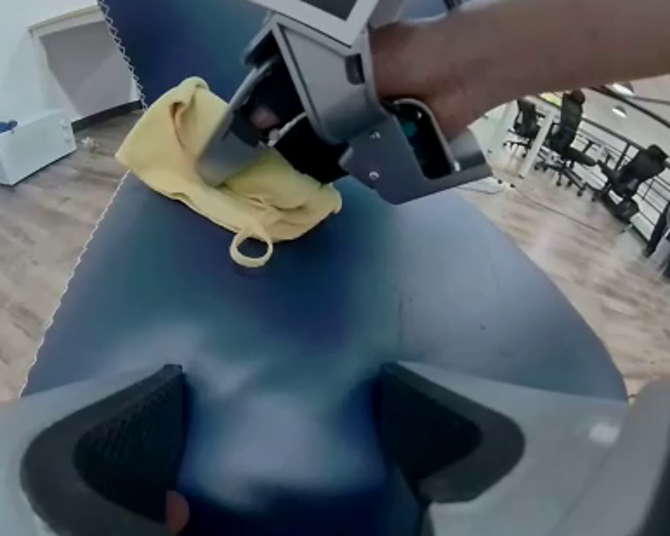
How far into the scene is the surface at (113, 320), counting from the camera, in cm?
9.6 cm
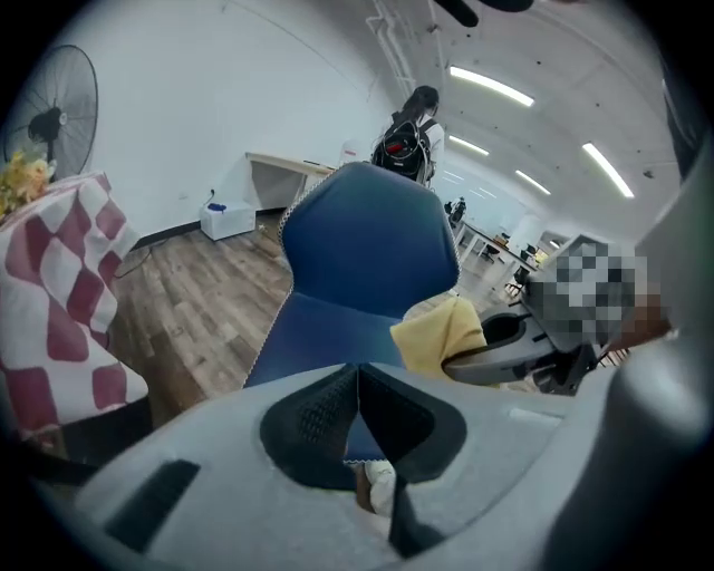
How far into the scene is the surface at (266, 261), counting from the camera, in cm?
127.2 cm
